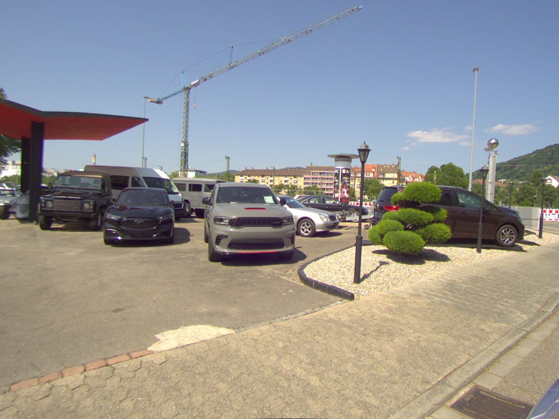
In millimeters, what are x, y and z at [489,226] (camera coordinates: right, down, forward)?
(5947, 464, 9611)

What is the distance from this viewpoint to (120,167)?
17.1 m

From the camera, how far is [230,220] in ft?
23.9

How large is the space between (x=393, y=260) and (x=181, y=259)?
15.0 feet

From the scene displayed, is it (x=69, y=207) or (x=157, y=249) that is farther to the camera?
(x=69, y=207)

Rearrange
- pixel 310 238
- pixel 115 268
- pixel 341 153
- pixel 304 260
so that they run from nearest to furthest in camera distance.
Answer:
pixel 115 268
pixel 304 260
pixel 310 238
pixel 341 153

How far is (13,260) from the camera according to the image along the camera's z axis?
7321mm

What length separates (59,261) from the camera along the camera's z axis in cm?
733

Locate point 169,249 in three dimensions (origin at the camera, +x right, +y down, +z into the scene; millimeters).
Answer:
(-2843, 1001, 9142)

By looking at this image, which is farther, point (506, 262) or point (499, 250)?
point (499, 250)

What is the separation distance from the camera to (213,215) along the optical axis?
7411 mm

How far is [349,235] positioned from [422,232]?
18.2 feet

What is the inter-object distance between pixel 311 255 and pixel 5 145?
46.4 meters

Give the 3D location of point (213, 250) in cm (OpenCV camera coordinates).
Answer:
(-138, 82, 738)

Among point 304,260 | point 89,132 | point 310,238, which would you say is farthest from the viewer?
point 89,132

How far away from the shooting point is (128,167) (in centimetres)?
1677

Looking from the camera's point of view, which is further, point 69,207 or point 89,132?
point 89,132

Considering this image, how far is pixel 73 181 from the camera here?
13804 millimetres

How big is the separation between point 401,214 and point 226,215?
3684mm

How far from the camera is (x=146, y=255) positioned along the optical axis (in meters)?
8.24

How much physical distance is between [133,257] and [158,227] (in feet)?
5.92

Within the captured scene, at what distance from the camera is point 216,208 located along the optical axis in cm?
767

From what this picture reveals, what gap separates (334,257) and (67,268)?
527 cm
